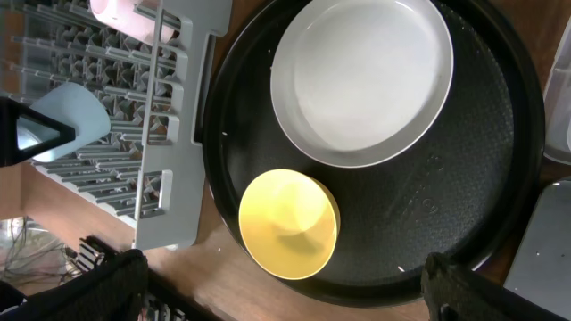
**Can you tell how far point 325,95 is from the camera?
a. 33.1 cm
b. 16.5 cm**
a

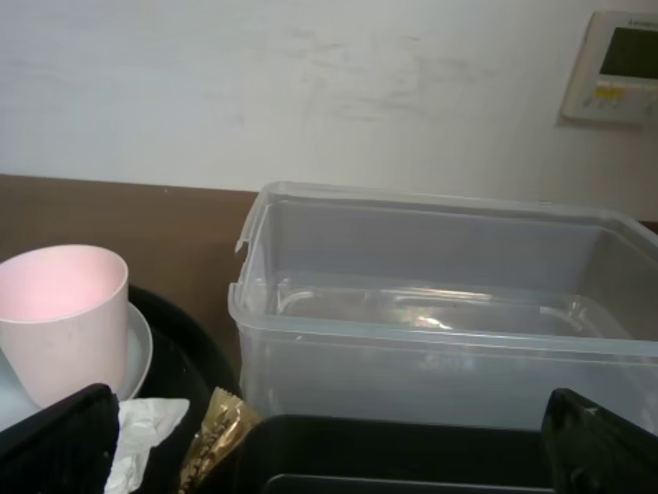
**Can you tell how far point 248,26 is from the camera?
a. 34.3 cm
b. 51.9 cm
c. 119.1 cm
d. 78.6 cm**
b

